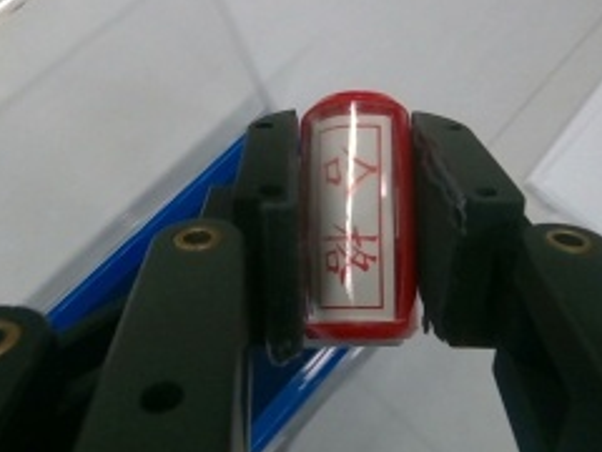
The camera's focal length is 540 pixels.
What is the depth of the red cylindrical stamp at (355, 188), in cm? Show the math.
Real size: about 4.8 cm
Endpoints: (352, 91), (361, 339)
Size in pixels = sqrt((361 - 352)^2 + (339 - 91)^2) = 248 px
Distance from the camera = focal length * real size / size in pixels = 540 * 4.8 / 248 = 10.5 cm
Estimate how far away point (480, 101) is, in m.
0.230
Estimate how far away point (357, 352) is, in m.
0.188
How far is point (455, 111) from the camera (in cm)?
22.9
